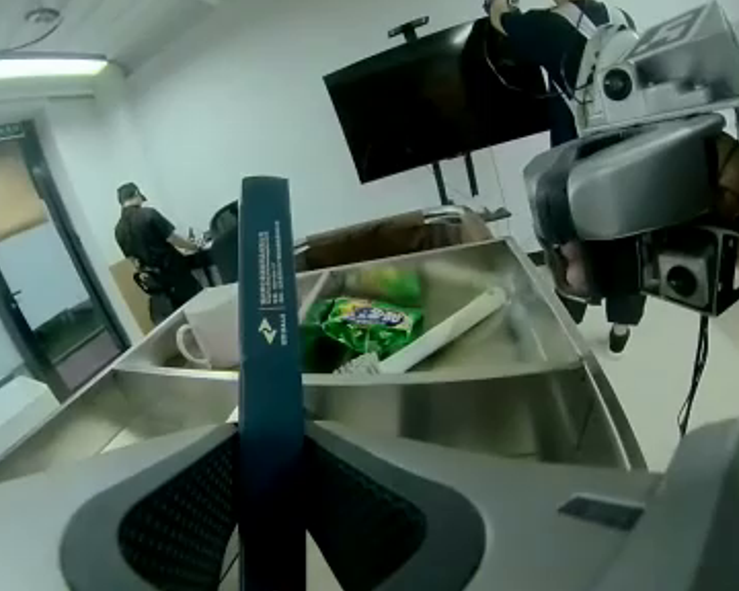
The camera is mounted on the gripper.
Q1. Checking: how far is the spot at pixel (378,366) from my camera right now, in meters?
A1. 0.284 meters.

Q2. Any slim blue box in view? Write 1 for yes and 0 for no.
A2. 1

